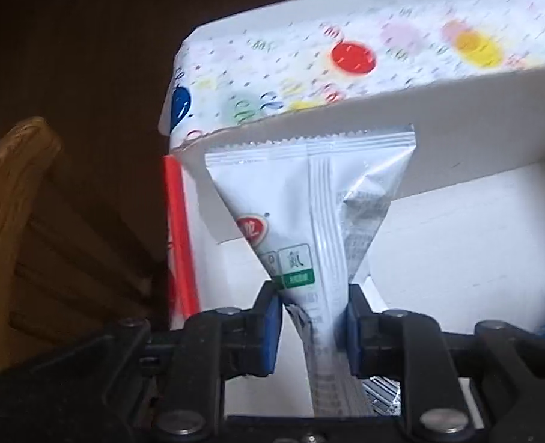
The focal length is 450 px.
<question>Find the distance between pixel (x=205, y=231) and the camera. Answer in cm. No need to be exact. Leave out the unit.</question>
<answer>29</answer>
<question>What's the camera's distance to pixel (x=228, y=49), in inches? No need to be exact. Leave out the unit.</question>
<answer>17</answer>
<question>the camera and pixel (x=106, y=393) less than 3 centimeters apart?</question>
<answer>no</answer>
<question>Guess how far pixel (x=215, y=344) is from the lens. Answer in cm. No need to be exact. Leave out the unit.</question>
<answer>9</answer>
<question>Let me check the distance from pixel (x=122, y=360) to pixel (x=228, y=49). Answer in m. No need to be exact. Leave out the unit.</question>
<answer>0.40</answer>
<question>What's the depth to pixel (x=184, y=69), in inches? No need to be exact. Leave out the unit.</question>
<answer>17</answer>
